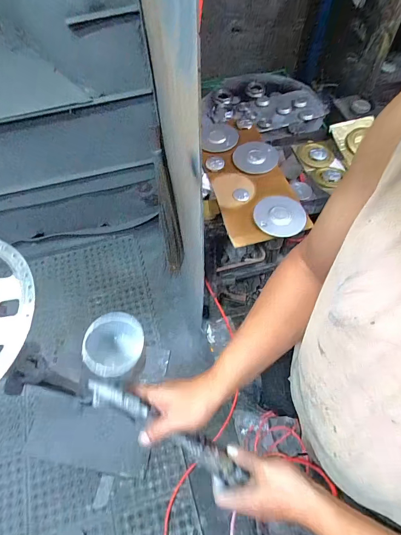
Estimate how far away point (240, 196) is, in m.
0.960
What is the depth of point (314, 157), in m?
1.081
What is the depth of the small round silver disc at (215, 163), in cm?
102.4
